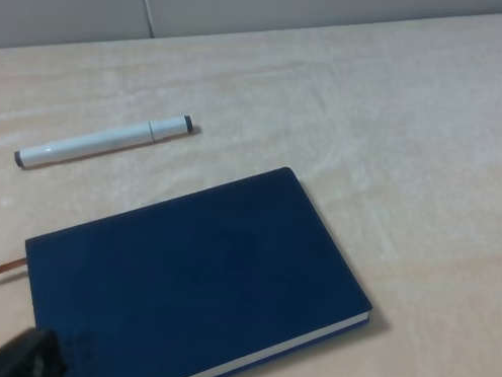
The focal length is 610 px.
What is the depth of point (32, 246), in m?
0.447
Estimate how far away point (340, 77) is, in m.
0.598
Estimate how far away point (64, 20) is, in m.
0.620
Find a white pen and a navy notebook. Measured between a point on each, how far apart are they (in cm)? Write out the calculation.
White pen: at (145, 133), depth ~ 53.1 cm
Navy notebook: at (169, 296), depth ~ 41.4 cm
Gap in the image plane ~ 13.1 cm
Depth gap = 53.1 - 41.4 = 11.7 cm
Distance = sqrt(gap in the image plane**2 + depth gap**2) = sqrt(13.1**2 + 11.7**2) = 17.6 cm
